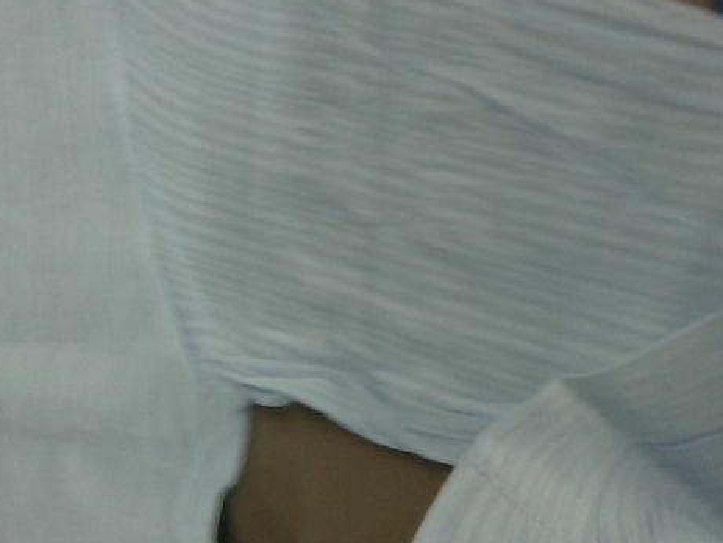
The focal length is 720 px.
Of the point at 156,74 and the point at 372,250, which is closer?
the point at 372,250

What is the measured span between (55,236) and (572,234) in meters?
0.189

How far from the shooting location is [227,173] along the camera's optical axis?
0.840 ft

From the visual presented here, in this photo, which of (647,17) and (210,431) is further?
(210,431)

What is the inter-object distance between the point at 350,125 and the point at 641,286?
0.104 m

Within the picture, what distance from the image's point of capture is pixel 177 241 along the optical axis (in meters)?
0.264

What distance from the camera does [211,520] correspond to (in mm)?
262

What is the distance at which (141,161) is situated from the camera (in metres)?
0.269

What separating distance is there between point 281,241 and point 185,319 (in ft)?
0.157

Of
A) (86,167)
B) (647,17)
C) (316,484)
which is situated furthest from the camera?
(86,167)

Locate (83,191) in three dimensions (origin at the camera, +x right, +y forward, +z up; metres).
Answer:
(-0.106, 0.272, 0.031)

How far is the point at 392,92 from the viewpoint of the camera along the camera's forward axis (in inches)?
9.37

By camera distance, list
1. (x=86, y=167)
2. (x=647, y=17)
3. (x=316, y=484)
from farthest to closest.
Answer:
(x=86, y=167)
(x=316, y=484)
(x=647, y=17)

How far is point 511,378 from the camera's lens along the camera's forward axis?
0.230 meters

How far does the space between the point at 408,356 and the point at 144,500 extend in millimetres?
117

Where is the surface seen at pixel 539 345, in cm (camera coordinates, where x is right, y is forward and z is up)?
(5.5, 22.7, -2.3)

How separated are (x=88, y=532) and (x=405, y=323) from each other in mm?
151

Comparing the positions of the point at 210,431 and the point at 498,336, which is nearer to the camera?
the point at 498,336

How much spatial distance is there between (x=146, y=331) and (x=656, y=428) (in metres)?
0.174

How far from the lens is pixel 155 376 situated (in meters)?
0.265

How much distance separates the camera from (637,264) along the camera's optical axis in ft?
0.711

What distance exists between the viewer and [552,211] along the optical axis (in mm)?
225

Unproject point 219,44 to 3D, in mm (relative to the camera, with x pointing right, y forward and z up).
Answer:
(-51, 255, 82)
